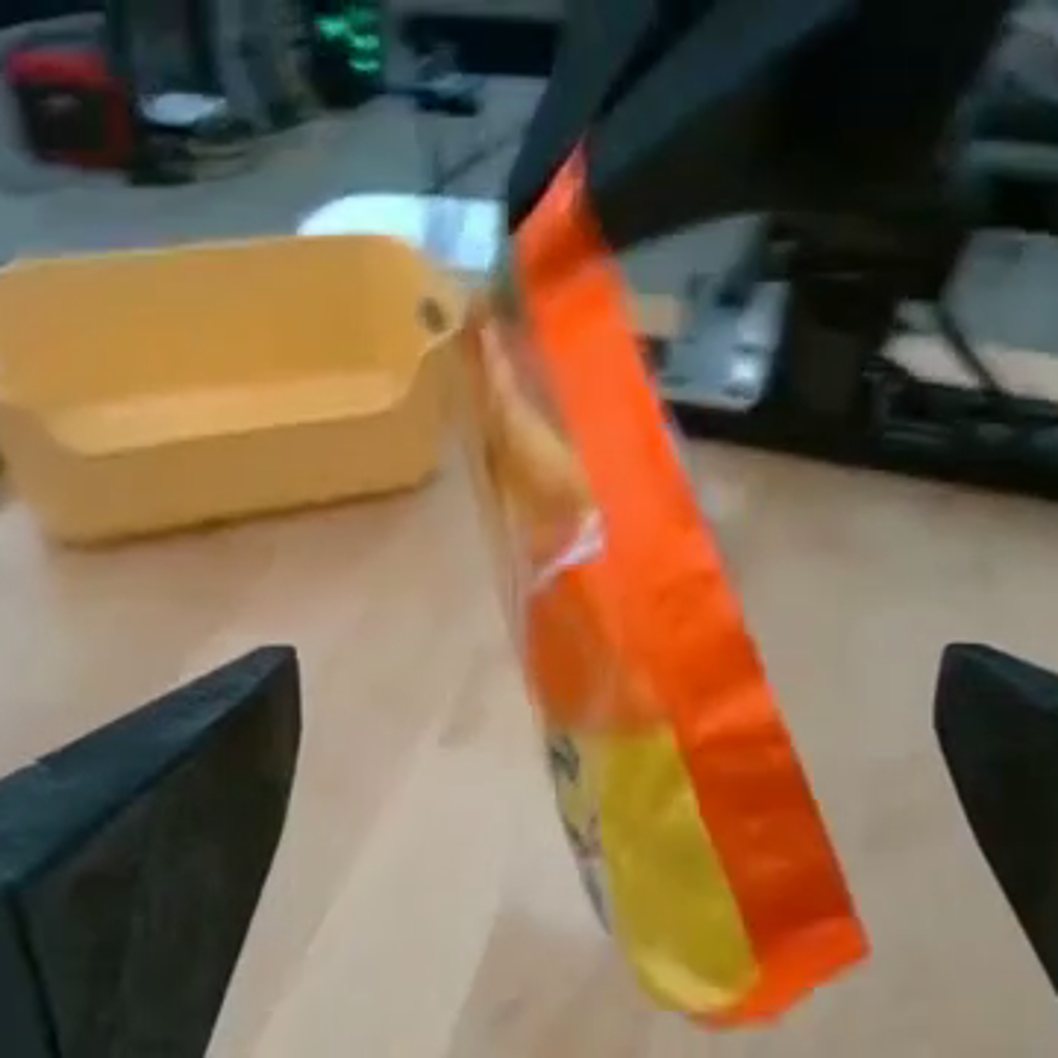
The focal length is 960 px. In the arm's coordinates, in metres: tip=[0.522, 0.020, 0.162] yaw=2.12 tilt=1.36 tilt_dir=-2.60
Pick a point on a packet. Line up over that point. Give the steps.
Packet: at (712, 877)
Where the gripper would land: (627, 704)
Gap right in the image ≈ 0.009 m
Gap up in the image ≈ -0.016 m
Image right, in the arm's axes = (cos(yaw), sin(yaw)) = (cos(2.12), sin(2.12)) = (-0.522, 0.853)
Image up, in the arm's axes = (-sin(yaw), cos(yaw)) = (-0.853, -0.522)
Move = gap right × image right + gap up × image up = 0.009 × (-0.522, 0.853) + (-0.016) × (-0.853, -0.522) = (0.009, 0.016) m
New position = tip + move = (0.522, 0.020) + (0.009, 0.016) = (0.531, 0.036) m
Length of the move = √(0.009² + 0.016²) = 0.018 m
Already lined up (within 0.02 m)? 0.018 < 0.02, so yes
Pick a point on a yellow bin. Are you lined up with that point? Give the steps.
Yellow bin: at (195, 383)
Where the gripper would land: (627, 704)
Gap right in the image ≈ -0.181 m
Gap up in the image ≈ 0.365 m
Image right, in the arm's axes = (cos(yaw), sin(yaw)) = (cos(2.12), sin(2.12)) = (-0.522, 0.853)
Image up, in the arm's axes = (-sin(yaw), cos(yaw)) = (-0.853, -0.522)
Move = gap right × image right + gap up × image up = -0.181 × (-0.522, 0.853) + 0.365 × (-0.853, -0.522) = (-0.217, -0.345) m
New position = tip + move = (0.522, 0.020) + (-0.217, -0.345) = (0.305, -0.325) m
Length of the move = √((-0.217)² + (-0.345)²) = 0.408 m
Lined up (within 0.02 m)? 0.408 ≥ 0.02, so no
